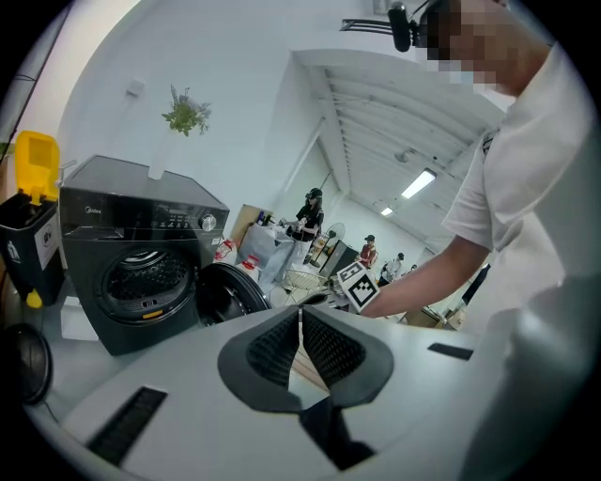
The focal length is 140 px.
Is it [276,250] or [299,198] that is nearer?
[276,250]

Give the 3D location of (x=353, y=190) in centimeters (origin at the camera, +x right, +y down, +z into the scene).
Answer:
(215.9, -197.6, 540.7)

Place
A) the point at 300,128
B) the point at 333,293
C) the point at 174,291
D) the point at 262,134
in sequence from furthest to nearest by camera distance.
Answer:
the point at 300,128 > the point at 262,134 > the point at 174,291 > the point at 333,293

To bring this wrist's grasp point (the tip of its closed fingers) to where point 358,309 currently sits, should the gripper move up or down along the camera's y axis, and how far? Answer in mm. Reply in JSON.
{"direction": "down", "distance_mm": 87}

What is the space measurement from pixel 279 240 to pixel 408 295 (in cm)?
154.7

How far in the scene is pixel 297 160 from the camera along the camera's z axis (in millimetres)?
1999

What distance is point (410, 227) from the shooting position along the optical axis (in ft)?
15.41

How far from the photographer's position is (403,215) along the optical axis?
4454 mm

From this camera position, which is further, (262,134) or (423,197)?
(423,197)

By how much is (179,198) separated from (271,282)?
1.95 m

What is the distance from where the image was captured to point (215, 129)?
84.9 centimetres

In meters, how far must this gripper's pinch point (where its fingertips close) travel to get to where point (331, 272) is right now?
3.19

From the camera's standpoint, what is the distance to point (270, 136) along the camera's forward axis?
1.34 meters

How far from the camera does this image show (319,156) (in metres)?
2.71

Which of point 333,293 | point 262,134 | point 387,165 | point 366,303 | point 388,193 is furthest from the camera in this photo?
point 388,193

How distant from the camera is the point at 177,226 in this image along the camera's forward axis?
38.7 cm

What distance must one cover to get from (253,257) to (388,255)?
17.854 feet

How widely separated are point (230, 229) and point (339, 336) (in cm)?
178.2

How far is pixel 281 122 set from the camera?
1.33 m

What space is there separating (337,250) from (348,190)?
10.902ft

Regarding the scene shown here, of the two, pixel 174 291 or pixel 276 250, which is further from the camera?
pixel 276 250

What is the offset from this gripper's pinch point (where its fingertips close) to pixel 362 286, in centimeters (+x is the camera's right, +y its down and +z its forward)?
(11.6, 4.0, 15.1)

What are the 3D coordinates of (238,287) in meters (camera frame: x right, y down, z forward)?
(-0.215, 0.167, 0.453)

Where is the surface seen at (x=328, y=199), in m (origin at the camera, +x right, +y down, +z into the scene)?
(0.944, -1.331, 4.674)

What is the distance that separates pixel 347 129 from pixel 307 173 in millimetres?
1120

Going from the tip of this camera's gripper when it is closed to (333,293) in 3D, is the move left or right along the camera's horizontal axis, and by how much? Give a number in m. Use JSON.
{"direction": "right", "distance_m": 0.069}

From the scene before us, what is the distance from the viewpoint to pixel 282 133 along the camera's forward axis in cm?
144.7
